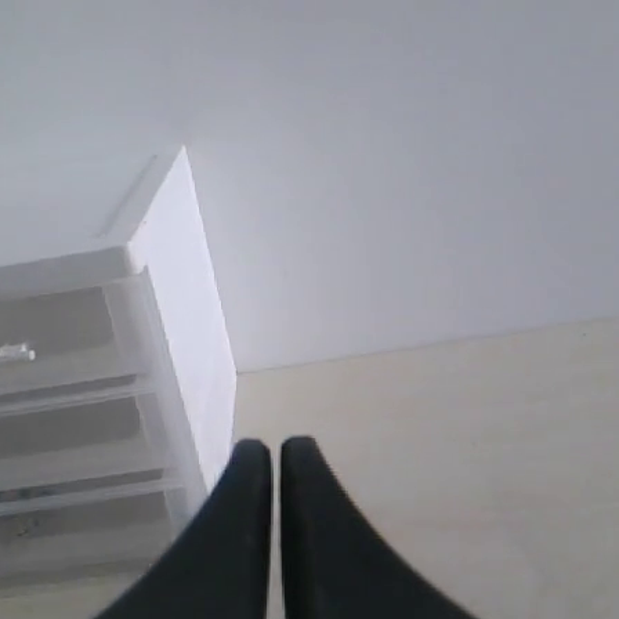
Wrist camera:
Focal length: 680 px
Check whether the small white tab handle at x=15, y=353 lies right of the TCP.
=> no
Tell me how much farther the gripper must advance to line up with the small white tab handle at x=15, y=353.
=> around 276 mm
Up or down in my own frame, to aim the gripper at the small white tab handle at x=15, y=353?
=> down
